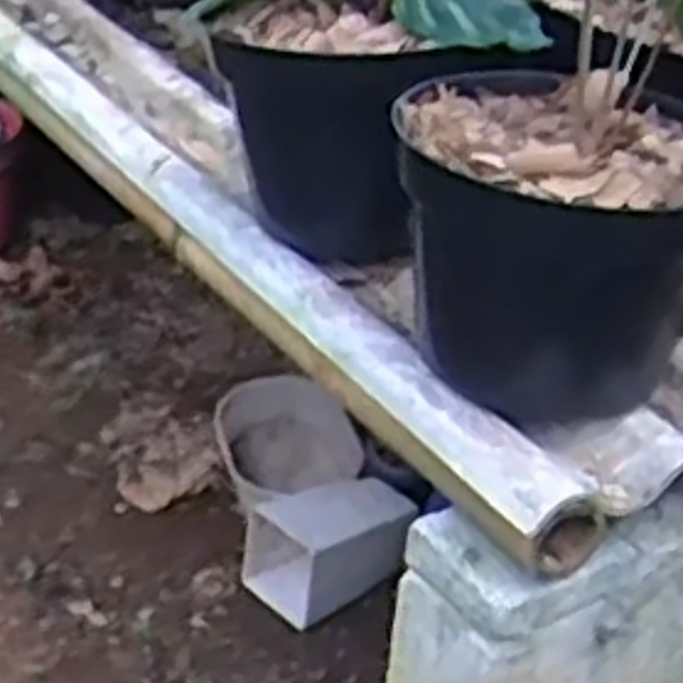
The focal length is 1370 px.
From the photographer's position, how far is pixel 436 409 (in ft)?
2.186

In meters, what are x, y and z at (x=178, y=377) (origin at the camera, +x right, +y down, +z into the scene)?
(-0.183, 0.040, 1.555)

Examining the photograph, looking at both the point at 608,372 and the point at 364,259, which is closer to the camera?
the point at 608,372

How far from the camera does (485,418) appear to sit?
2.149ft

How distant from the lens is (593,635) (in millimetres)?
666

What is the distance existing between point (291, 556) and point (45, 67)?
444 mm

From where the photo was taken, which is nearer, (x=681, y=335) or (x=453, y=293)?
(x=453, y=293)

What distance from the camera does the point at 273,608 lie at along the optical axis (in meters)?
1.195

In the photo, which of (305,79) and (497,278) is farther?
(305,79)

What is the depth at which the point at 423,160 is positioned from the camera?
2.047 ft

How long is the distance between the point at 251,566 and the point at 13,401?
0.387 meters

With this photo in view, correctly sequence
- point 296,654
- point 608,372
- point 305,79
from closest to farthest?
point 608,372 < point 305,79 < point 296,654

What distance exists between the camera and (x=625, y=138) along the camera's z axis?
2.169 feet

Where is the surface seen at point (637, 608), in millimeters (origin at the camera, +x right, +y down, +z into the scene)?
(148, 134, 676)

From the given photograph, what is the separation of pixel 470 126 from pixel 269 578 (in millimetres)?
616

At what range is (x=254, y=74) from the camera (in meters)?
0.781

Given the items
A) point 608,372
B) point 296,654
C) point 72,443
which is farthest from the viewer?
point 72,443

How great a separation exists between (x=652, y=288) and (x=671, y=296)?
0.024 meters

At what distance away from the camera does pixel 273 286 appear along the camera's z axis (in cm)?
78.2

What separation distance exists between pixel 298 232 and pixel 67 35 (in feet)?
1.444

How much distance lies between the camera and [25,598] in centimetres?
121.2

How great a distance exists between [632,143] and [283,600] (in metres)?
0.640

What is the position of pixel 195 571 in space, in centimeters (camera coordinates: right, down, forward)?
(-13.0, 20.6, 123.5)
